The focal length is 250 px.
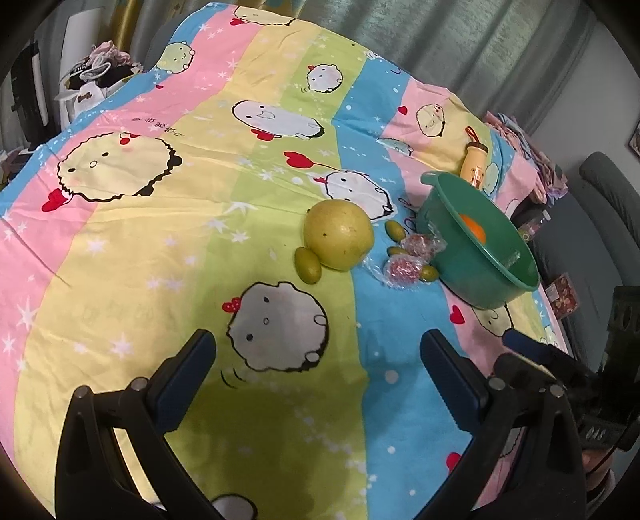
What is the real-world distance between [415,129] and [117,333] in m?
0.63

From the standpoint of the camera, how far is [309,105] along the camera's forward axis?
0.45m

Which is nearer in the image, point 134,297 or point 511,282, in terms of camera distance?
point 134,297

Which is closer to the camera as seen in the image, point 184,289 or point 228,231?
point 184,289

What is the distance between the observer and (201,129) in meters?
0.27

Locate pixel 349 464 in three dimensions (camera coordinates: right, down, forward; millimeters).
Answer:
(17, 124, 111)

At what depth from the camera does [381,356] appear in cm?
17.3

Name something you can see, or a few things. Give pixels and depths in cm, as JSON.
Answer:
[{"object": "large yellow-green pomelo", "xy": [338, 234], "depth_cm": 18.3}, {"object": "yellow bottle", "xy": [474, 162], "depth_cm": 50.8}, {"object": "small green fruit", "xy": [308, 266], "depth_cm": 18.7}, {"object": "striped cartoon-print sheet", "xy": [167, 224], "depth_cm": 16.8}]

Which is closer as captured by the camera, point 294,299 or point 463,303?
point 294,299

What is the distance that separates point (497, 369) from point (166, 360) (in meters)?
0.18

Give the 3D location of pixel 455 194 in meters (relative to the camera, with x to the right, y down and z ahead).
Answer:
(0.209, -0.104, 0.330)

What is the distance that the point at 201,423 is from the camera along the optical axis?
9.9 cm

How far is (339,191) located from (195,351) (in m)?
0.25

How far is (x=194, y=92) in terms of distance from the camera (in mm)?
329

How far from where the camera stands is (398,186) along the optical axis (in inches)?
14.59

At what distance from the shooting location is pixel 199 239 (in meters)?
0.17

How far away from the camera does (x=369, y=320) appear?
191 mm

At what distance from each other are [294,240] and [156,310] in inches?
5.02
